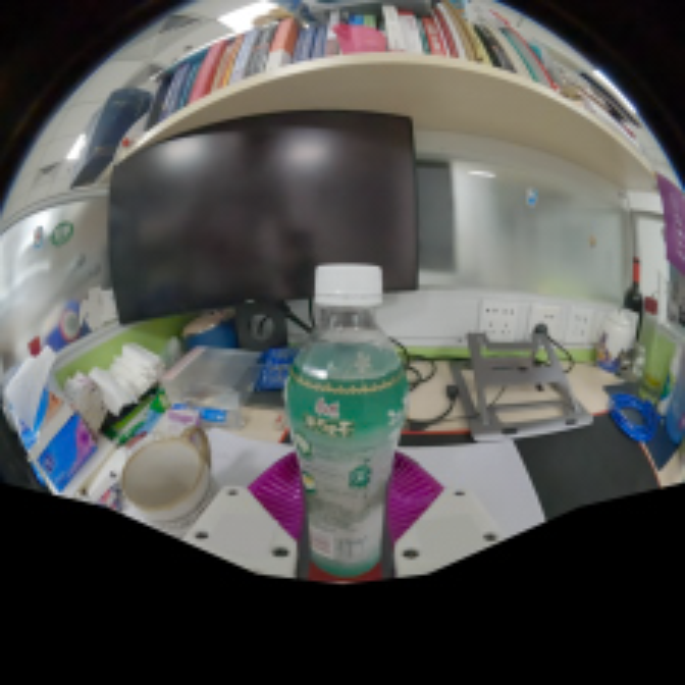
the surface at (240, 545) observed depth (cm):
6.1
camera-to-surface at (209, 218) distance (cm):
34.9
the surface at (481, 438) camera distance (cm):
29.4
